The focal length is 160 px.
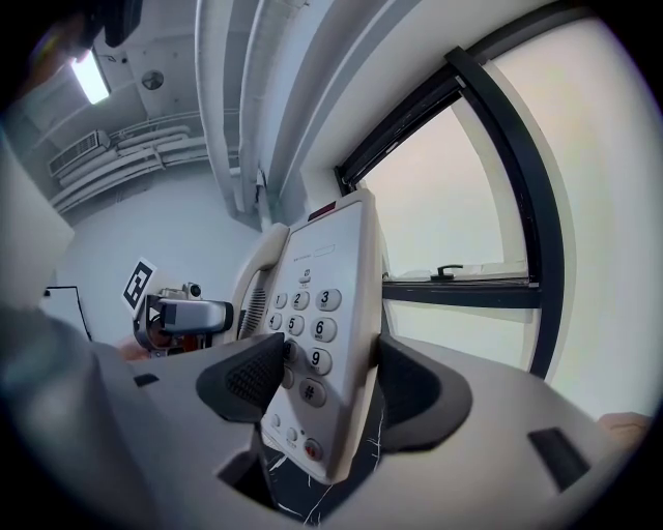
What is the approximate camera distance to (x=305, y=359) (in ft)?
0.295

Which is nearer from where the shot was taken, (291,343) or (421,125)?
(291,343)

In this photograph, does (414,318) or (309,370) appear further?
(414,318)

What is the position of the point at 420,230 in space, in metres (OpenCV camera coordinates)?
(0.434, -0.157, 0.725)

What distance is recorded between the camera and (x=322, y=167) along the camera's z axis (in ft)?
3.101

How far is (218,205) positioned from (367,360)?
2106 mm

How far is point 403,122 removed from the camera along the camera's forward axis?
0.524m

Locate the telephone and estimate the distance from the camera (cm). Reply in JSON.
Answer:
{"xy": [322, 312], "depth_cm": 9.6}

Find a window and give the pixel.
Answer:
[487,206]

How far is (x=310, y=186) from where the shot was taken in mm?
915

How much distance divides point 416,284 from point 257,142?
47.51 inches

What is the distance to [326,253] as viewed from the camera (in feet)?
0.361

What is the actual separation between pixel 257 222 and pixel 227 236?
386 mm

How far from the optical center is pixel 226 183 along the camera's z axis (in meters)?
1.030

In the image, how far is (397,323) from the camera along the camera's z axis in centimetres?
99.3

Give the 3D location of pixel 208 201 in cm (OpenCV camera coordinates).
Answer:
(-144.9, -69.7, 146.9)

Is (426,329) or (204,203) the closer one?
(426,329)

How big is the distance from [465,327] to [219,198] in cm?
243.7

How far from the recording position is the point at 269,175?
118.3 centimetres
